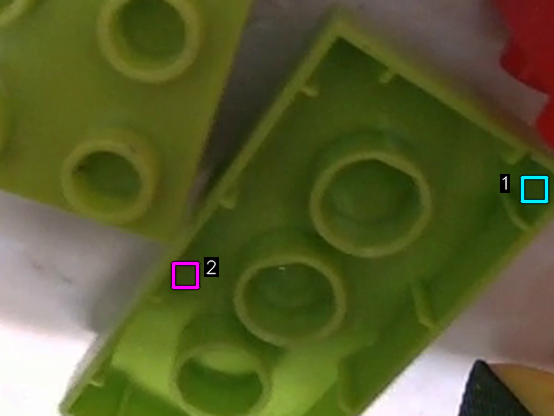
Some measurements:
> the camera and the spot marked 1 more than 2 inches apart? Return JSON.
{"answer": true}
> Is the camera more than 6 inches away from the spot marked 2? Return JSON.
{"answer": false}
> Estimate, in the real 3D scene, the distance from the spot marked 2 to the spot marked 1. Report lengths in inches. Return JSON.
{"answer_in": 1.7}
